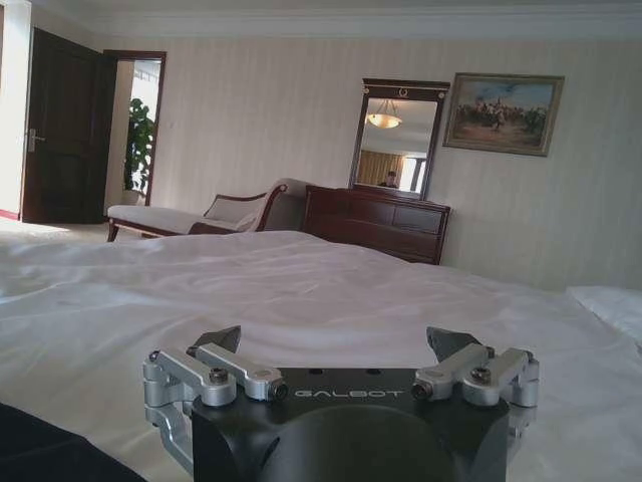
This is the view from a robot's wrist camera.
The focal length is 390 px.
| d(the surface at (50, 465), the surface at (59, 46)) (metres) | 5.19 |
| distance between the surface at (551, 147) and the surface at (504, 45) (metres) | 0.91 |
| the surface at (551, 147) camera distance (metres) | 3.07 |
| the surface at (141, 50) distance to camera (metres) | 4.46 |
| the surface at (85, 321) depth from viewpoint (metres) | 0.44 |
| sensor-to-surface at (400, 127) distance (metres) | 3.45 |
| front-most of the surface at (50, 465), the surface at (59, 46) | surface at (50, 465) |
